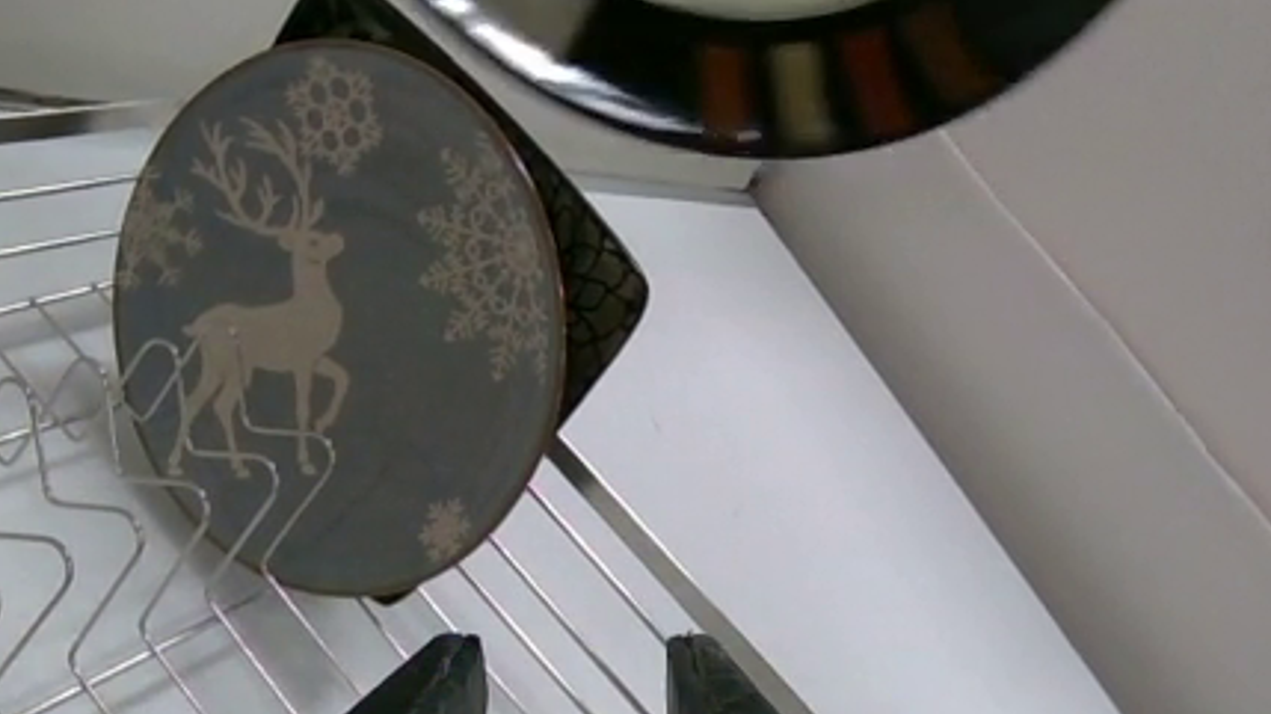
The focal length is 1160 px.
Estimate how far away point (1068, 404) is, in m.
0.858
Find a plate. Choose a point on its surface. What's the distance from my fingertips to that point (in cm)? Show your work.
Where the fingertips would meet: at (570, 652), depth ~ 14.9 cm
Plate: at (333, 271), depth ~ 44.8 cm
Forward = object depth - fingertip depth = 44.8 - 14.9 = 29.9 cm
Right of the fingertips ~ -10.3 cm
Down from the fingertips ~ -11.5 cm
Total distance = sqrt(forward**2 + right**2 + down**2) = sqrt(29.9**2 + (-10.3)**2 + (-11.5)**2) = 33.7 cm
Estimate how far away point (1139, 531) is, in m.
0.832
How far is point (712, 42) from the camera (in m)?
0.271
